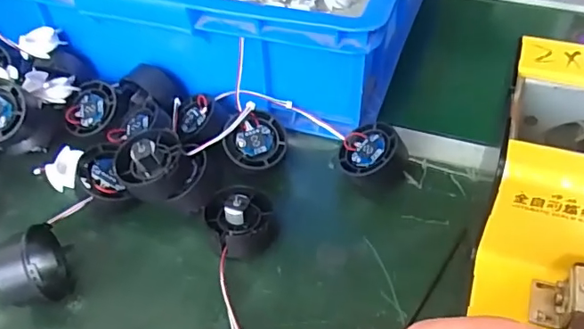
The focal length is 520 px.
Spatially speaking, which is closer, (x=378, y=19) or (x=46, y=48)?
(x=378, y=19)

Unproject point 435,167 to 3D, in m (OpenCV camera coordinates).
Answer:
(0.123, 0.002, 0.444)

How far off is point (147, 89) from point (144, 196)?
0.394 ft

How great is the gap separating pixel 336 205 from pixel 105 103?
0.226 meters

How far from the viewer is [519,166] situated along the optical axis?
0.244 m

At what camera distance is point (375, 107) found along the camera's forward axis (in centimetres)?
48.8

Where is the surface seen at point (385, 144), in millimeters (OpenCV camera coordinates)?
(75, -16, 419)

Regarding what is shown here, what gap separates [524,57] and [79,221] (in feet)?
1.104

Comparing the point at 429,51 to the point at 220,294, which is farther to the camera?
the point at 429,51

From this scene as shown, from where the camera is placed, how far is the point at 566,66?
29.8 cm

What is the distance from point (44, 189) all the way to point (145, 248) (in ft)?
0.373

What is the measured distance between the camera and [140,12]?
0.453 m

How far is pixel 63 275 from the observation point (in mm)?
384

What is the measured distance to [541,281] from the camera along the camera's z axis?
0.268 metres

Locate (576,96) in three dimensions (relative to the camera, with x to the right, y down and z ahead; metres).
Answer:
(0.163, -0.039, 0.294)

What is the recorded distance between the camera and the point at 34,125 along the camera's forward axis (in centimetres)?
45.7

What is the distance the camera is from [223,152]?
1.409ft

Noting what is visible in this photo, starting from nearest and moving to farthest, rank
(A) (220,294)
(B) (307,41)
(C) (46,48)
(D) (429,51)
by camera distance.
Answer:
(A) (220,294), (B) (307,41), (C) (46,48), (D) (429,51)

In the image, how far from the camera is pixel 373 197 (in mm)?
430

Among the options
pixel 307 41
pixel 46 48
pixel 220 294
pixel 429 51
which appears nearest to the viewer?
pixel 220 294

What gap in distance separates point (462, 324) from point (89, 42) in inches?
17.98

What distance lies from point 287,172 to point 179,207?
9.9cm

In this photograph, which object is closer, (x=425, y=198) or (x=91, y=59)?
(x=425, y=198)
